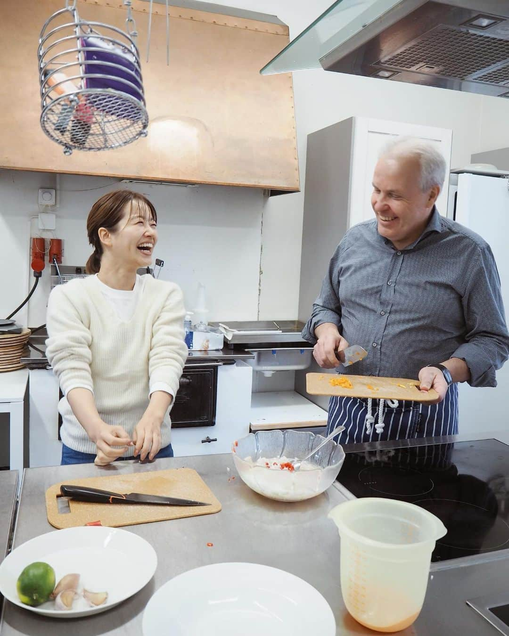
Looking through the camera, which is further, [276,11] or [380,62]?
[276,11]

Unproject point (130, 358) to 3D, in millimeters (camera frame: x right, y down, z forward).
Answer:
(-346, 114, 1567)

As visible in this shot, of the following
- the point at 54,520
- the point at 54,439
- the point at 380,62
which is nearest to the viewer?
the point at 54,520

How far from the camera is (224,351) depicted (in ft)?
9.46

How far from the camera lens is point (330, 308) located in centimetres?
196

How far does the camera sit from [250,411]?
2.89 metres

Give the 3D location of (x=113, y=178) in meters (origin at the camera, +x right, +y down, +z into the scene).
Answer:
(-0.73, -0.72, 2.91)

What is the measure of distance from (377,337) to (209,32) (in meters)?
1.91

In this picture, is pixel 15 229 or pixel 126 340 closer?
pixel 126 340

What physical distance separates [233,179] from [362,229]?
1068mm

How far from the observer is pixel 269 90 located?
289cm

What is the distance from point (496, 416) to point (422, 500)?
234cm

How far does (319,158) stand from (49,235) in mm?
1560

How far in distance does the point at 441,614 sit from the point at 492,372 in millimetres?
987

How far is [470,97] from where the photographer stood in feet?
12.4

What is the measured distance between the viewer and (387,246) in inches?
69.5

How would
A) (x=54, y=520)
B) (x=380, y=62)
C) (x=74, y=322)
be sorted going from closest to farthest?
(x=54, y=520), (x=380, y=62), (x=74, y=322)

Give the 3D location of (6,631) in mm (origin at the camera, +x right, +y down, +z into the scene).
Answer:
(-318, 402, 719)

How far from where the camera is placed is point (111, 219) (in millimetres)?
1633

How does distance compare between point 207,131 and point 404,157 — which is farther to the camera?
point 207,131

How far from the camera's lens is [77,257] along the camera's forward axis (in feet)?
9.93

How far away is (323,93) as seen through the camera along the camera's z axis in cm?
341

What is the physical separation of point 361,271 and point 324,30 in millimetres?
828
